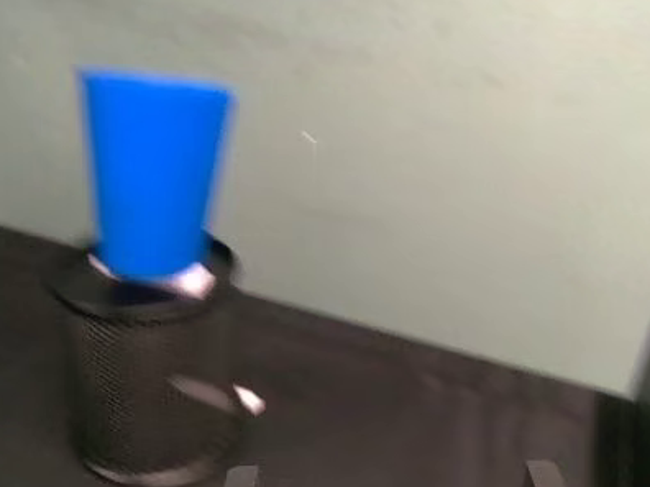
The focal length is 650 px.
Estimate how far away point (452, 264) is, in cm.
74.2
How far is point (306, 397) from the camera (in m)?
0.377
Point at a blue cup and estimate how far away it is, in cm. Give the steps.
Location: (156, 127)
Edges: (131, 280), (157, 76)
Size in pixels = √((157 - 131)² + (280 - 76)²) = 206 px
True size ≈ 8.4 cm
Distance = focal length · true size / size in pixels = 650 · 8.4 / 206 = 26.5 cm
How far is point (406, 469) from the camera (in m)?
0.330
